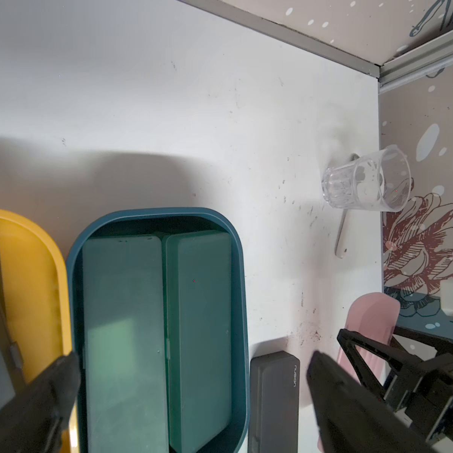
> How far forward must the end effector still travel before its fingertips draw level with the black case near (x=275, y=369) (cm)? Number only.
15.3
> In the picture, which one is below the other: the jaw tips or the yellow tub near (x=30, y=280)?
the jaw tips
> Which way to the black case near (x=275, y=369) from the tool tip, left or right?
right
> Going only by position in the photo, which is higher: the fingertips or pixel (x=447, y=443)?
the fingertips
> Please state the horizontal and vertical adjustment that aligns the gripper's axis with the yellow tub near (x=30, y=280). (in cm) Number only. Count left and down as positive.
[14.6, 5.9]
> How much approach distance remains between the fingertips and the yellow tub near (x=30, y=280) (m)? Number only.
0.118
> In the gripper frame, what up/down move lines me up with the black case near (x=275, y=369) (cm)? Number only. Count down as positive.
22.4
